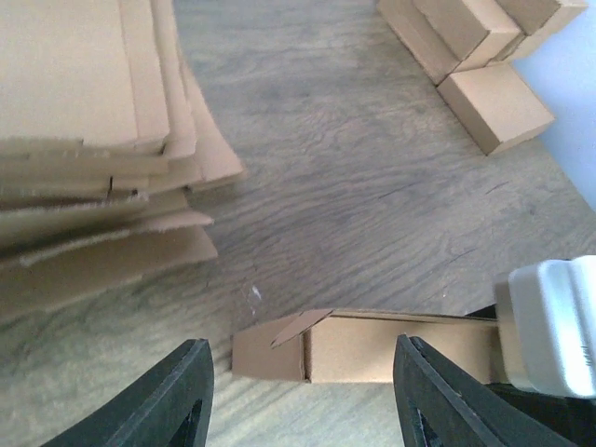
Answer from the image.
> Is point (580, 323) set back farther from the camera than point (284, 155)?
no
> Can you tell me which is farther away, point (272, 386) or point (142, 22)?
point (142, 22)
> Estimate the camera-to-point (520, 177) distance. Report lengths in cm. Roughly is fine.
roughly 57 cm
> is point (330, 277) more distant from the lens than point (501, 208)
no
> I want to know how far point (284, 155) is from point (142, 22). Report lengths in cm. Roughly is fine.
roughly 19 cm
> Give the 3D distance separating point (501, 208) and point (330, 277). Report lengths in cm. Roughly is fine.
roughly 31 cm
